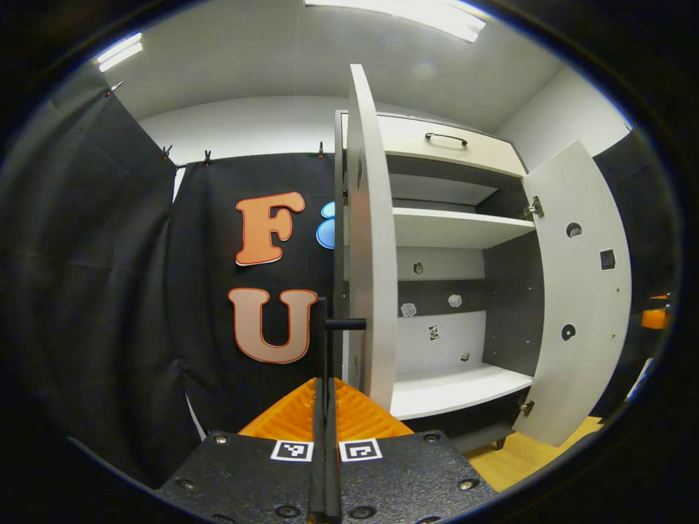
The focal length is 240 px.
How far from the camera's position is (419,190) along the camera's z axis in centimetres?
64.8

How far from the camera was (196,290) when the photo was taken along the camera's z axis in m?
0.72

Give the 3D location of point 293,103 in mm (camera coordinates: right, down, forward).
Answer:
(-455, -1622, 1589)

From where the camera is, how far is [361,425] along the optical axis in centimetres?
7.9

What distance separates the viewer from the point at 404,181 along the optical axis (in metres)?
0.59

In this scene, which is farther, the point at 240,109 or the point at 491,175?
the point at 240,109

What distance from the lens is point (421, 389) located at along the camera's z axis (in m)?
0.51

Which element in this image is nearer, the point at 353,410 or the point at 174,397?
the point at 353,410

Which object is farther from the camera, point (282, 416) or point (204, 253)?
point (204, 253)

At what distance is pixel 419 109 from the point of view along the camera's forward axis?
6.035 feet

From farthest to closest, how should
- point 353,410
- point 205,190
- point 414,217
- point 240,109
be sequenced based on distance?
point 240,109 > point 205,190 > point 414,217 > point 353,410

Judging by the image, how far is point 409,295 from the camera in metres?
0.69

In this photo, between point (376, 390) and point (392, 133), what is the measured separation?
56.6 centimetres

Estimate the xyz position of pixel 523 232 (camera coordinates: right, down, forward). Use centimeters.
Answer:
(47.7, -9.2, 49.9)

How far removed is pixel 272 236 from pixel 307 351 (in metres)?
0.49

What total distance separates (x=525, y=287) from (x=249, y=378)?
99.5 cm

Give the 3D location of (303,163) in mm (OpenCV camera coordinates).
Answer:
(-189, -484, 906)

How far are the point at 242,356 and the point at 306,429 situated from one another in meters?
0.83

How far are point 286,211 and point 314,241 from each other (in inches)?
6.73

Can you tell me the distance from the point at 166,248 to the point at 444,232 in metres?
0.92

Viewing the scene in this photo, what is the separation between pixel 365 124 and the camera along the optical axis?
15.9cm

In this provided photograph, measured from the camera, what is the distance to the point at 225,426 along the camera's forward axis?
664 millimetres

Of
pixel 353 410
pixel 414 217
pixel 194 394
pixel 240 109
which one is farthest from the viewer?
pixel 240 109
